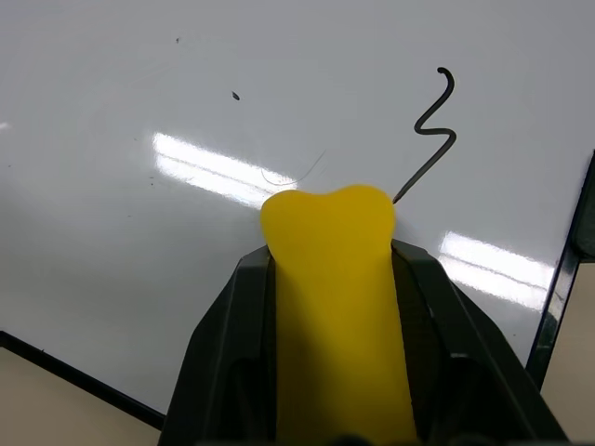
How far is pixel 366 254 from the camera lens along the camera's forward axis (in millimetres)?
90

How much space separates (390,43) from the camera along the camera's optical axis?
121mm

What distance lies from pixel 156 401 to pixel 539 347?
0.355 ft

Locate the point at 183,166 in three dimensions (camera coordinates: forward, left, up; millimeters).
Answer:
(121, 36, 19)

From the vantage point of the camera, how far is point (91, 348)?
109 mm

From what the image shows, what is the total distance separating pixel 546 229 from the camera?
0.347 feet

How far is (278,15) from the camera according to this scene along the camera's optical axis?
127 mm

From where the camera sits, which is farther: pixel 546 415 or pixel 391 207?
pixel 391 207

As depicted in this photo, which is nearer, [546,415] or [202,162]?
[546,415]

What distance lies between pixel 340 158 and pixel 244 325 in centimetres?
6.8

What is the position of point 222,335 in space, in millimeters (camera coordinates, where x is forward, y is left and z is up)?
(65, 12, -20)

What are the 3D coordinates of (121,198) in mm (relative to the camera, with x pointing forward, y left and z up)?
(121, 56, 8)

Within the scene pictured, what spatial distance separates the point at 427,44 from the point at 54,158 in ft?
0.435

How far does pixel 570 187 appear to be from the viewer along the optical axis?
0.353 ft

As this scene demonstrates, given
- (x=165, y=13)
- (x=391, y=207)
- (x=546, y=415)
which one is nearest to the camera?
(x=546, y=415)

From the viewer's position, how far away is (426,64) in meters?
0.118

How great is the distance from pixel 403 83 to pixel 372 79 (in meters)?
0.010

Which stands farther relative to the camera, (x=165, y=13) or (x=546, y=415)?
(x=165, y=13)

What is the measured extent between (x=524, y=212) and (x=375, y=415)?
2.91 inches

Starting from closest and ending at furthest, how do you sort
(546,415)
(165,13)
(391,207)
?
(546,415) → (391,207) → (165,13)

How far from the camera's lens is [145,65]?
0.423 feet

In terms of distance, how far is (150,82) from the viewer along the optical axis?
0.418ft

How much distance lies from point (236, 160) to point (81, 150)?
0.055 m
